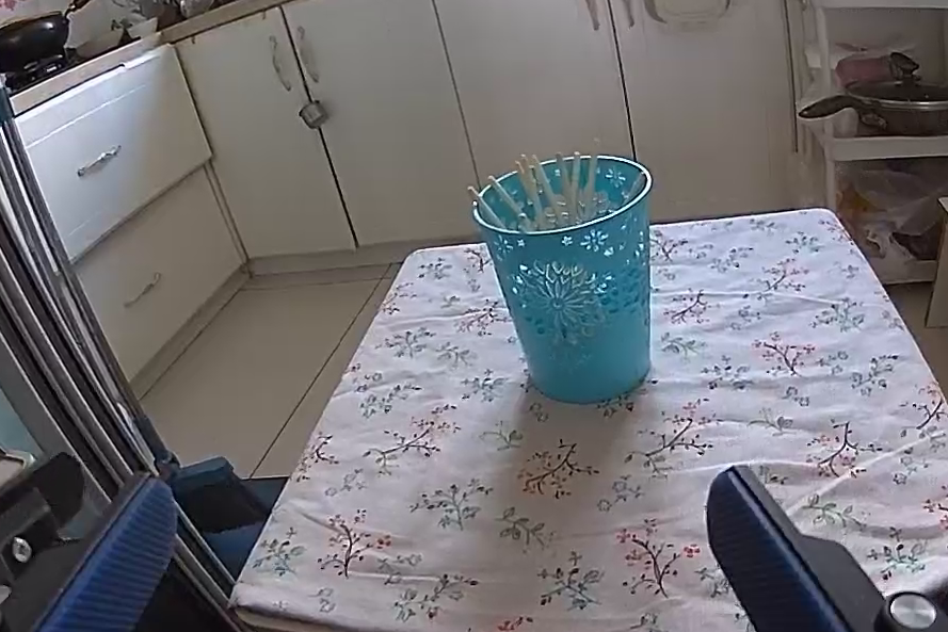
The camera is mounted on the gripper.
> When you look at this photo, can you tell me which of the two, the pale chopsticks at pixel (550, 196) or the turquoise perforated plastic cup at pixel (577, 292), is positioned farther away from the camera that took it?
the pale chopsticks
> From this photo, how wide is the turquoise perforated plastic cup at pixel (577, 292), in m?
0.110 metres
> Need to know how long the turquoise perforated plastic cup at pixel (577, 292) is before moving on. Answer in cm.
19.2 centimetres
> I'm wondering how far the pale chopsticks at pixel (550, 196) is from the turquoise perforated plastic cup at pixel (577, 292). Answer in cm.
10.2 centimetres
